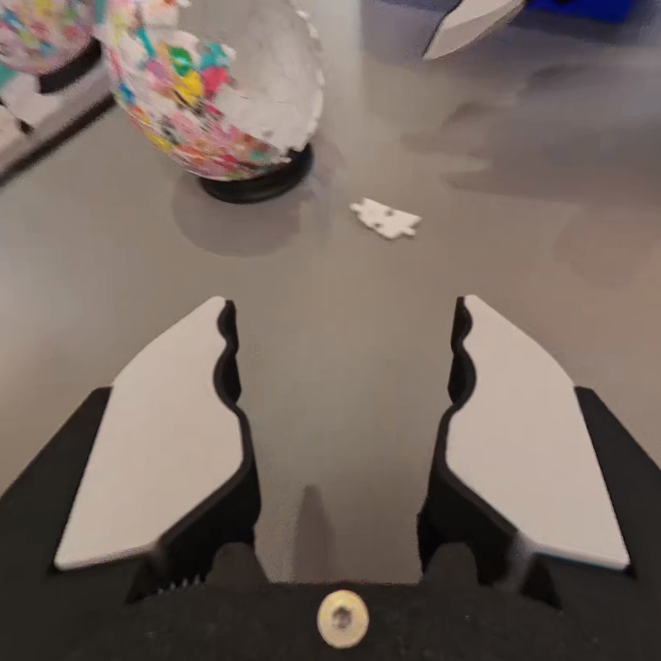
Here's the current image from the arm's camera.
1. If you measured straight from the spot at pixel <551, 391> to the spot at pixel <341, 355> with a ruler, what would you get? (Unit: millimetres) Reply in plain English.
Going straight from the spot at pixel <551, 391> to the spot at pixel <341, 355> covers 161mm.
2. Estimate the distance between the camera and the spot at pixel <120, 383>. (Unit: millimetres) Reply in plain English.
The spot at pixel <120, 383> lies at roughly 92mm from the camera.
3. Where along the depth axis is the spot at pixel <655, 250>, counting from the camera? (Unit: millimetres) Reply in plain English.
The camera sees the spot at pixel <655, 250> at a depth of 241mm.
4. In three-dimensional space, how far apart are the spot at pixel <194, 457> and the spot at pixel <655, 250>? (Unit: millimetres) Reply in plain English.
The vector from the spot at pixel <194, 457> to the spot at pixel <655, 250> has a length of 283mm.
5. From where this photo was taken, how far away is the spot at pixel <461, 247>? (Unit: millimetres) Reply in plain English.
The range from the camera to the spot at pixel <461, 247> is 264mm.
6. depth check: the spot at pixel <341, 355> beyond the spot at pixel <194, 457>?
yes
7. The spot at pixel <287, 37> or the spot at pixel <551, 391>: which one is nearer the camera? Reply in plain English.
Looking at the spot at pixel <287, 37> and the spot at pixel <551, 391>, the camera sits closer to the spot at pixel <551, 391>.
